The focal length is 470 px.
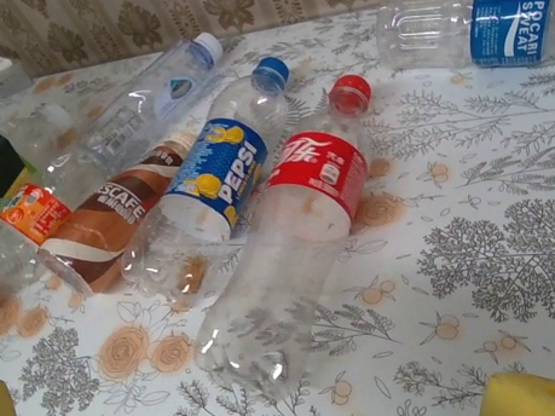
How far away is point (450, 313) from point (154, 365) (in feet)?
0.632

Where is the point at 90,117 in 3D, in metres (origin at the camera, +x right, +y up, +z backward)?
(-0.230, 0.111, -0.565)

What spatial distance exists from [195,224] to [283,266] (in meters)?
0.073

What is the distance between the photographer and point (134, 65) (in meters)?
0.612

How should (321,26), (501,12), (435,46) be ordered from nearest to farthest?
(501,12) → (435,46) → (321,26)

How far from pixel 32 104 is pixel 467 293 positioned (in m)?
0.626

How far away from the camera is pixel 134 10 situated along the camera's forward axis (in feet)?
2.020

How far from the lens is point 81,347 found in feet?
1.131

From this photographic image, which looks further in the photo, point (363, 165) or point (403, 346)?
point (363, 165)

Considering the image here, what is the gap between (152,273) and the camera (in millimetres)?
367

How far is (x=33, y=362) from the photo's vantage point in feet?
1.151

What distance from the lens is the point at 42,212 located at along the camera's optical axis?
396 mm

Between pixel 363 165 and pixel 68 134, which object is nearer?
pixel 363 165

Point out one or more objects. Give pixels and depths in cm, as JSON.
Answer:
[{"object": "Pocari bottle", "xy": [506, 19], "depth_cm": 33.9}, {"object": "red Coca-Cola bottle", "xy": [317, 184], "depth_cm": 28.5}, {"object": "Pepsi bottle", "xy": [220, 171], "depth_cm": 33.1}]

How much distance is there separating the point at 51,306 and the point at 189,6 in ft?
1.331

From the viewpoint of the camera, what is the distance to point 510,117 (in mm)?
349

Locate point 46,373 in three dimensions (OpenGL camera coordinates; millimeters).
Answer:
(-174, -125, -340)

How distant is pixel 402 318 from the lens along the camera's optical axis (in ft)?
0.921
